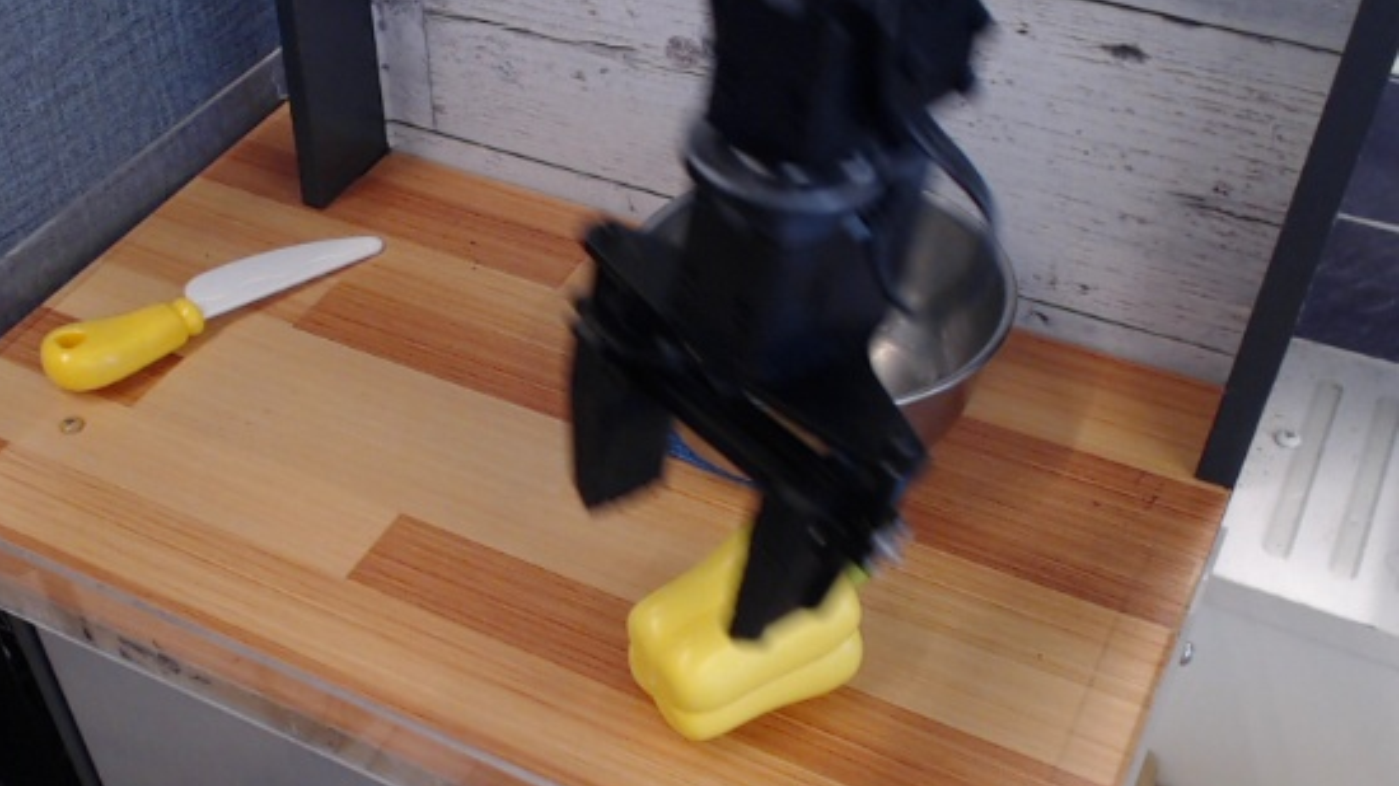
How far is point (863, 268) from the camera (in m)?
0.33
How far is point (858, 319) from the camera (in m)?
0.34
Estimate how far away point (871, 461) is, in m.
0.31
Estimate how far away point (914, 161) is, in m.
0.32
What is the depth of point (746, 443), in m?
0.34
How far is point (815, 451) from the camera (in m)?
0.33
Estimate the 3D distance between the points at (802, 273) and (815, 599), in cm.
8.6
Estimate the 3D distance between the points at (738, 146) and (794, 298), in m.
0.04
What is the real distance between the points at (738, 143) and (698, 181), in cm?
1.1
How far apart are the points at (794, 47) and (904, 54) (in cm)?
2.0
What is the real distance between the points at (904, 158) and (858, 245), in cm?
2.0
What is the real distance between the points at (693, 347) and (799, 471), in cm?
3.5
